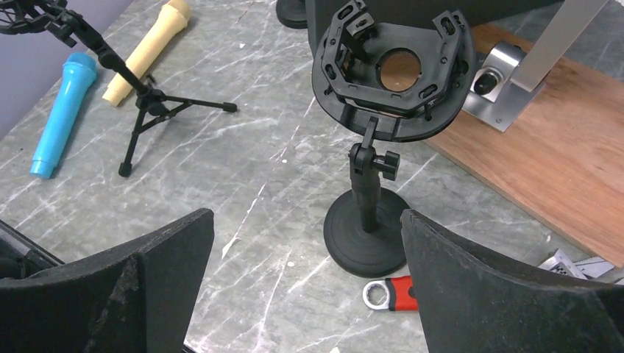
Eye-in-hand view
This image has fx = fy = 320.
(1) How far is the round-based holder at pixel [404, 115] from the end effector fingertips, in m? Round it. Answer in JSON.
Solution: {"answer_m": 0.10}
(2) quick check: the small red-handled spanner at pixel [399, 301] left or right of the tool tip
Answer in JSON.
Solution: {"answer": "right"}
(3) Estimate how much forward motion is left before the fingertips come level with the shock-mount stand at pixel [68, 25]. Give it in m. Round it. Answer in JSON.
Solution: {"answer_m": 0.26}
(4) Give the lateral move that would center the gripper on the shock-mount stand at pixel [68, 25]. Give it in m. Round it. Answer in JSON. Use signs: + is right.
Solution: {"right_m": -0.27}
